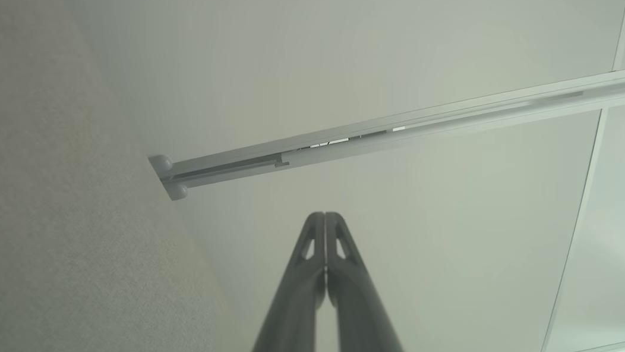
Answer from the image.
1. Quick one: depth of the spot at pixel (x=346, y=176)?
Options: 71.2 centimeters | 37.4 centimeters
71.2 centimeters
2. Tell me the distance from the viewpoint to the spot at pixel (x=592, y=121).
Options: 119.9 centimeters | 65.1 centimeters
65.1 centimeters
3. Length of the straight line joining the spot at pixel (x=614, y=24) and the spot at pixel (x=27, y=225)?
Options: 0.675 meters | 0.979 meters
0.979 meters
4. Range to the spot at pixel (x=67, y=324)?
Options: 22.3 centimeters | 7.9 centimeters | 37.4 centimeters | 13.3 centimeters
22.3 centimeters
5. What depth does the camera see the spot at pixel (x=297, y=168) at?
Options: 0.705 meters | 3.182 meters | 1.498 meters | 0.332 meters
0.705 meters
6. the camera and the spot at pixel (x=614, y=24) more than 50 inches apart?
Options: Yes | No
No
